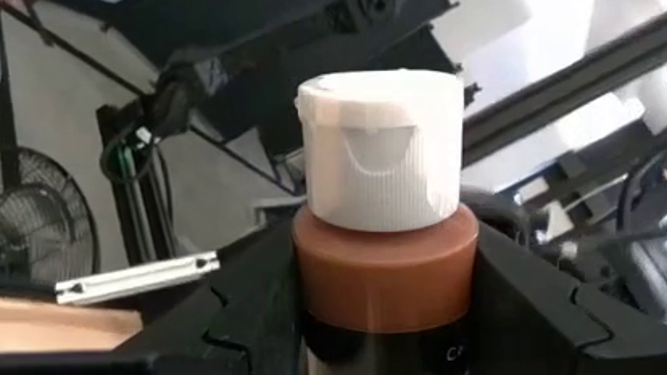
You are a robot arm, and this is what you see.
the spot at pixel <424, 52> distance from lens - 3.39 m
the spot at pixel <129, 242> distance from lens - 0.61 m
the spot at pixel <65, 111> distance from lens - 2.11 m
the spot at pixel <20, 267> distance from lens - 1.02 m
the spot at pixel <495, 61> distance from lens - 3.42 m
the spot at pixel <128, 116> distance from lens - 0.66 m
